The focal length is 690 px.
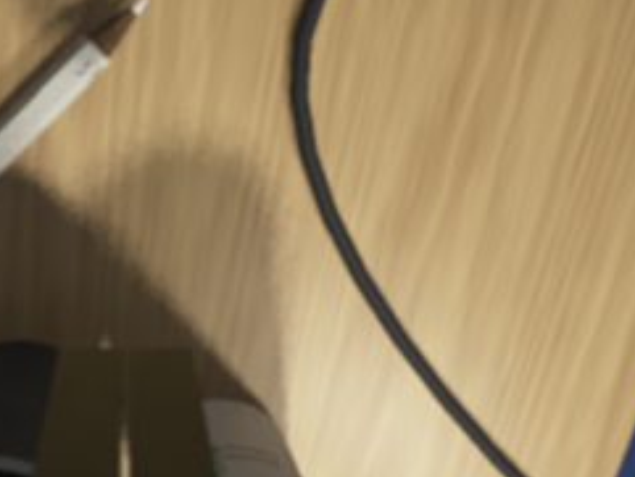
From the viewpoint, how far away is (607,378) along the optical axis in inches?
10.36

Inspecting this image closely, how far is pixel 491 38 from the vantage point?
21.5 cm

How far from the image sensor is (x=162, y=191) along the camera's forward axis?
19.9 cm

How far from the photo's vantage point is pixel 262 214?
21.0 cm

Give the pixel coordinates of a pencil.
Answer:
(19, 125)

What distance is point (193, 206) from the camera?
0.666 ft

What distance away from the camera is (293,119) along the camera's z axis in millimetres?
201
